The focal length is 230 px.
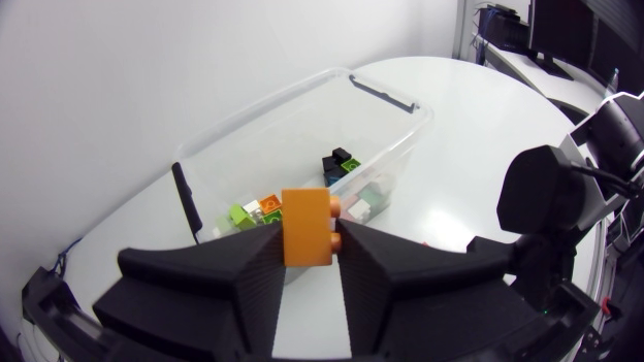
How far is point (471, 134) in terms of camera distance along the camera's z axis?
46.3cm

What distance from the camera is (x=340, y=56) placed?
2.176ft

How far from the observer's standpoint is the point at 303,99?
33.4 cm

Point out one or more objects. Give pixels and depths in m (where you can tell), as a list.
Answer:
- orange brick [307, 226]: 0.094 m
- clear container [405, 105]

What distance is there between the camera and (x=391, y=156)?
0.216 meters

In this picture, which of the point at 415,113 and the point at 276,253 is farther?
the point at 415,113

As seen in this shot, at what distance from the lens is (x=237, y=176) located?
1.090 feet

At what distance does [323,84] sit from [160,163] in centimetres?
43.7

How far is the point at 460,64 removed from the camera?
2.335 ft

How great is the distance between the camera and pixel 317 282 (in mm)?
310

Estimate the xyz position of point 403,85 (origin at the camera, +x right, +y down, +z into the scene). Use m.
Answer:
(0.243, -0.279, 0.622)

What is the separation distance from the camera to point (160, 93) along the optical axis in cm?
38.7

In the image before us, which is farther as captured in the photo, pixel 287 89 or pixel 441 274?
pixel 287 89

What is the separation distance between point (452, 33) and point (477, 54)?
0.672ft

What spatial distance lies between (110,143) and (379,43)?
0.899m

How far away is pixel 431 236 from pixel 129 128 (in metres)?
0.625

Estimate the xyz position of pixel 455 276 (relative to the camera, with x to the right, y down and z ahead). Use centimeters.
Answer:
(2.8, 2.0, 4.0)

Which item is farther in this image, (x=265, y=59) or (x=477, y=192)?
(x=265, y=59)
